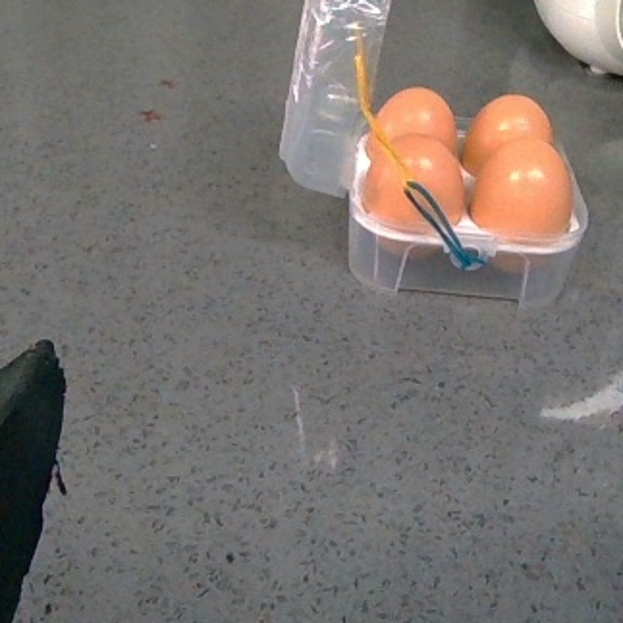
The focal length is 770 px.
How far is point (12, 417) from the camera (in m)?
0.084
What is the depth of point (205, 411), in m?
0.270
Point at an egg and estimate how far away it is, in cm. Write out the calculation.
Position in the image: (512, 118)
Edges: (463, 145), (545, 111)
Apparent span = sqrt((545 - 463)**2 + (145 - 111)**2) = 89 px
Real span ~ 4.0 cm
Depth = focal length * real span / apparent span = 770 * 4.0 / 89 = 34.6 cm
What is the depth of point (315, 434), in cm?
26.4
